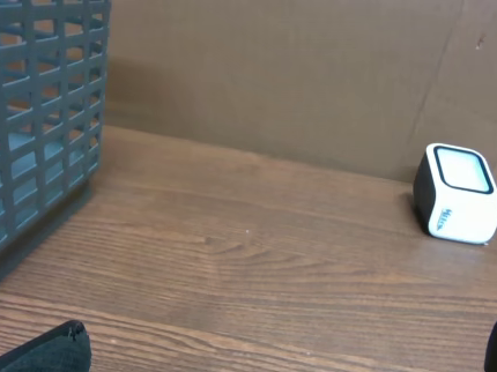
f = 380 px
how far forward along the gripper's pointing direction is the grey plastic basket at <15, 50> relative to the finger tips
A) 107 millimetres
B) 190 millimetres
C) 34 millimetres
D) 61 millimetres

B) 190 millimetres

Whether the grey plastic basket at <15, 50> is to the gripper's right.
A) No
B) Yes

A) No

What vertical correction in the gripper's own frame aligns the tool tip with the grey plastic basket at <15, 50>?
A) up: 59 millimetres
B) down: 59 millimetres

A) up: 59 millimetres

